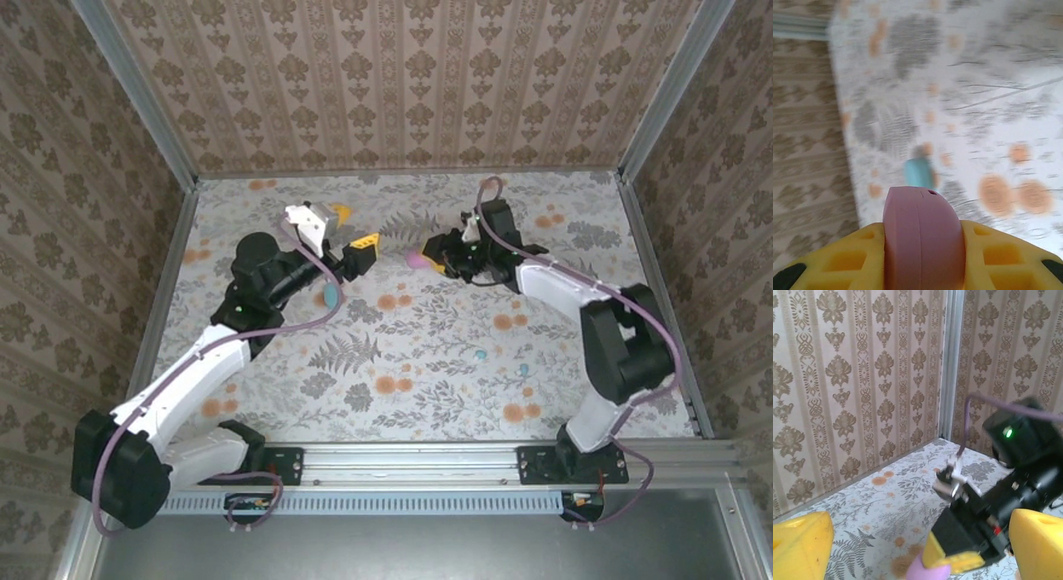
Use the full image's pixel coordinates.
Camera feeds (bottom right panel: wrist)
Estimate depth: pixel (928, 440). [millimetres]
924 mm

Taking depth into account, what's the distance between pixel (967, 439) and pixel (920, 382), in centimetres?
29.4 cm

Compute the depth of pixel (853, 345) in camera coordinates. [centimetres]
56.1 cm

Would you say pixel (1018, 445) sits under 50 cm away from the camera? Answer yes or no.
yes

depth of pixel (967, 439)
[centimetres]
91.0 cm

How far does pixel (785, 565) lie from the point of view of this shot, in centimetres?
6.0 cm

